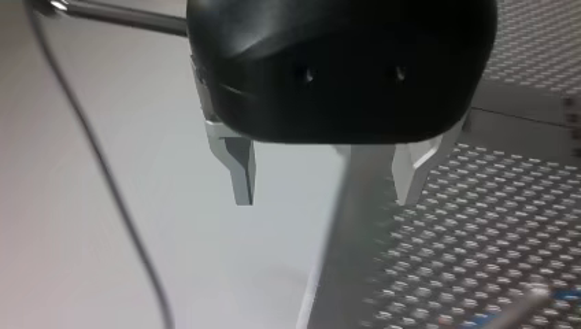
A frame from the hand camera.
lens-to-blurred post at pixel x=352, y=232 distance: 16 inches.
proximity winner the point at x=63, y=106 vs the point at x=208, y=207: The point at x=208, y=207.
the point at x=374, y=152–the blurred post at pixel x=352, y=232 distance: 4 inches.
measured depth of the point at x=55, y=244: 15 inches.
the point at x=474, y=151 camera depth: 19 inches.
depth at the point at x=374, y=152: 18 inches.
the point at x=130, y=56 z-depth: 22 inches.
